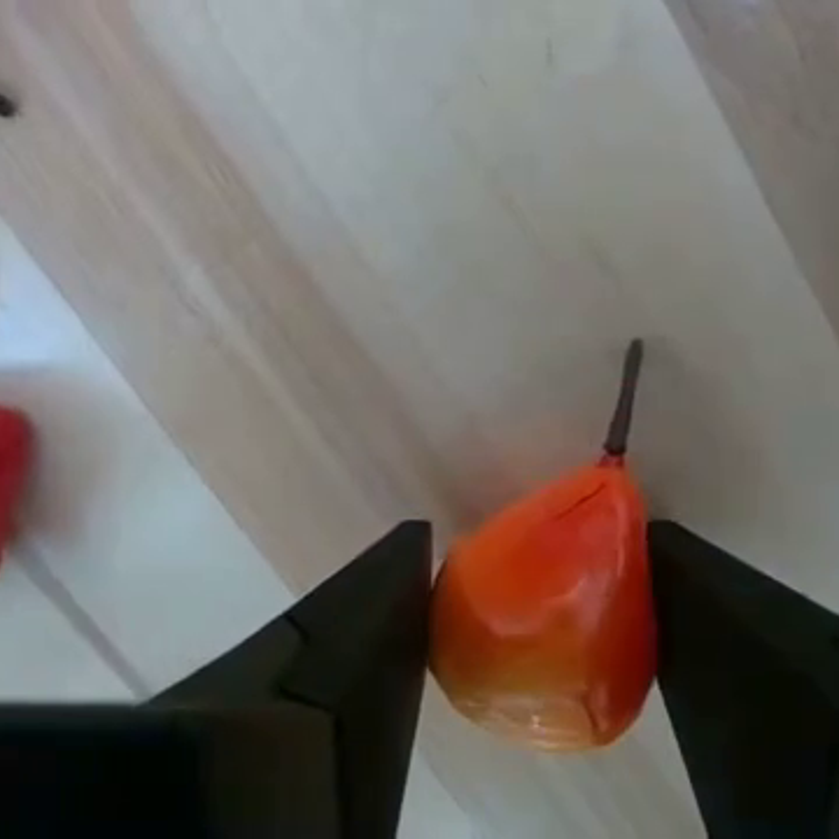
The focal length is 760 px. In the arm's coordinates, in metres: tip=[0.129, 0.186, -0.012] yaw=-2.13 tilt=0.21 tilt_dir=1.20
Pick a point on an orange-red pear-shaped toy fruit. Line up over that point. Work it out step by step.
Orange-red pear-shaped toy fruit: pixel (544, 611)
Where the gripper would land: (540, 552)
Gap right in the picture: about 0.002 m
Gap up in the picture: about 0.004 m
Picture right, in the arm's axes = (cos(yaw), sin(yaw)) = (cos(-2.13), sin(-2.13)) = (-0.531, -0.848)
Picture up, in the arm's axes = (-sin(yaw), cos(yaw)) = (0.848, -0.531)
Move = gap right * picture right + gap up * picture up = 0.002 * (-0.531, -0.848) + 0.004 * (0.848, -0.531) = (0.002, -0.004) m
Goal = tip + move = (0.129, 0.186) + (0.002, -0.004) = (0.131, 0.182) m
Distance to move = sqrt(0.002^2 + (-0.004)^2) = 0.004 m
Lined up to begin with (within 0.02 m)? 0.004 < 0.02, so yes
